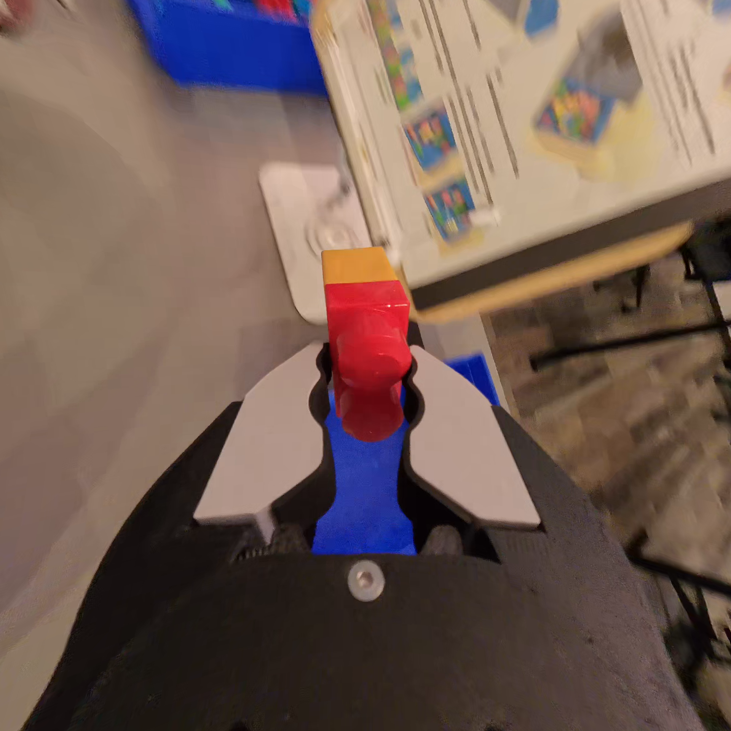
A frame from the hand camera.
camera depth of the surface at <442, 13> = 0.25 m
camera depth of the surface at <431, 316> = 0.27 m
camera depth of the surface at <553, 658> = 0.04 m
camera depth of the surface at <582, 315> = 2.08 m
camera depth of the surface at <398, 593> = 0.05 m
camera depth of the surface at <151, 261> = 0.34 m
